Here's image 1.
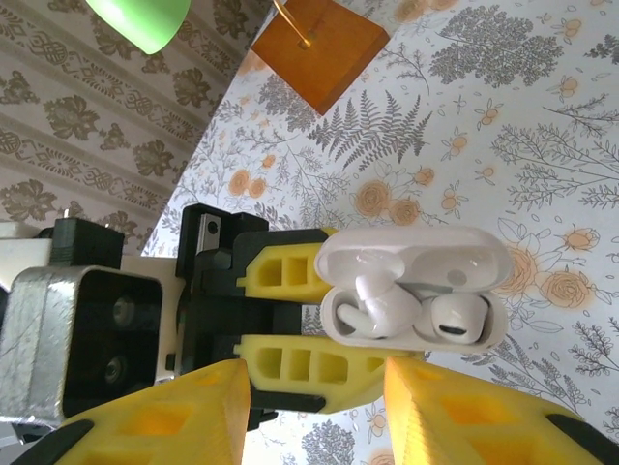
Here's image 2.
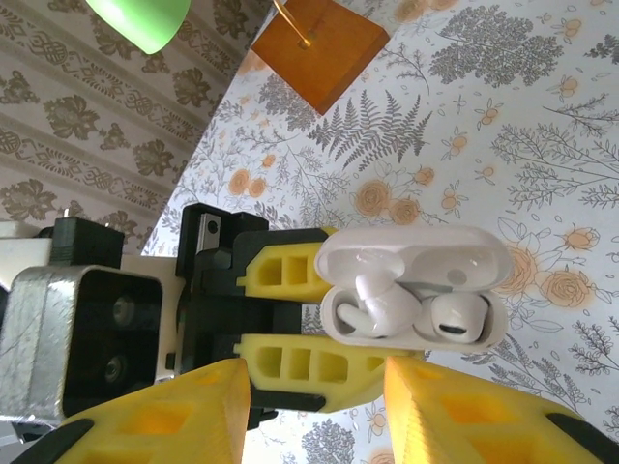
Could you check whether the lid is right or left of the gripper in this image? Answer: Right.
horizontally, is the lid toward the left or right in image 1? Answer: Right.
